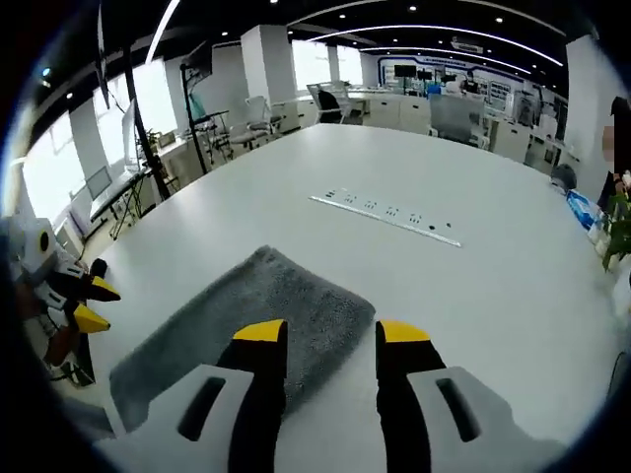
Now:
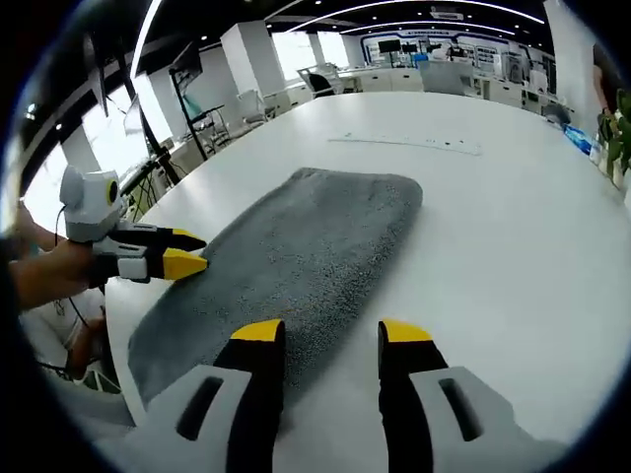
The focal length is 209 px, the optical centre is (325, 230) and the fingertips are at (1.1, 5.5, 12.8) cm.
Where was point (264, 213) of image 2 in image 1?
[223, 295]
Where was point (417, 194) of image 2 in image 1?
[368, 315]
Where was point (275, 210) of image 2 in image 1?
[233, 296]
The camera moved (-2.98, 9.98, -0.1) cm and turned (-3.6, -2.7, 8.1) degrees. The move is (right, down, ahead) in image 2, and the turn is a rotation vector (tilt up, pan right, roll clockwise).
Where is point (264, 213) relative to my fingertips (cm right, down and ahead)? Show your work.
In image 1: (223, 295)
Lens distortion: too large to triangulate
Estimated depth ≈ 21.5 cm
Right of the camera ≈ -6.5 cm
Down from the camera ≈ -1.8 cm
Offset = (right, down, depth) - fingertips = (-6.5, -1.8, 21.5) - (1.1, 5.5, 12.8) = (-7.6, -7.3, 8.7) cm
If I closed now, would that point be between the fingertips? no
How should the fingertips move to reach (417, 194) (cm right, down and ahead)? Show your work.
In image 1: (368, 315)
Lens distortion: too large to triangulate
Estimated depth ≈ 18.7 cm
Right of the camera ≈ 8.9 cm
Down from the camera ≈ -3.5 cm
Offset = (right, down, depth) - fingertips = (8.9, -3.5, 18.7) - (1.1, 5.5, 12.8) = (7.8, -9.0, 5.9) cm
If I closed now, would that point be between the fingertips? no
